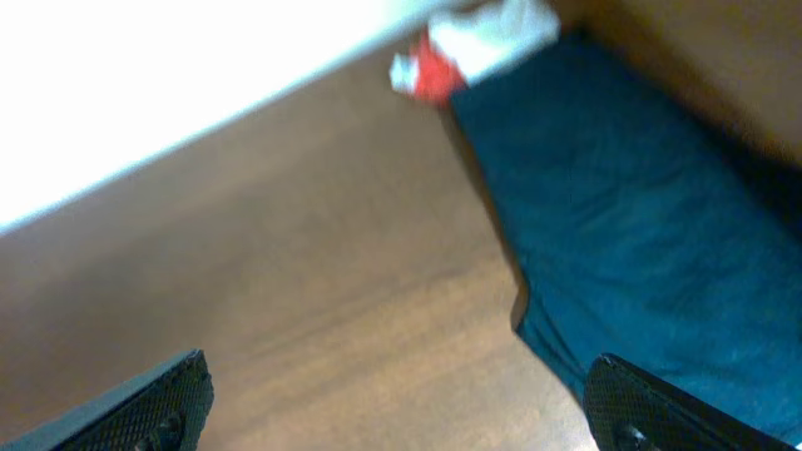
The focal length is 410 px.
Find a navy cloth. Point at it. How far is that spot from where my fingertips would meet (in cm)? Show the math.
Where the fingertips would meet: at (396, 373), depth ~ 9.5 cm
Navy cloth: at (658, 257), depth ~ 44.9 cm
Ahead = object depth - fingertip depth = 44.9 - 9.5 = 35.4 cm
Right of the fingertips ~ 29.1 cm
Down from the fingertips ~ 0.2 cm
Total distance = sqrt(ahead**2 + right**2 + down**2) = sqrt(35.4**2 + 29.1**2 + 0.2**2) = 45.8 cm
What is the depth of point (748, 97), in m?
0.495
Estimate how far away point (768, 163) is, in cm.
46.6
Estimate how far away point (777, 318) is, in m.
0.405
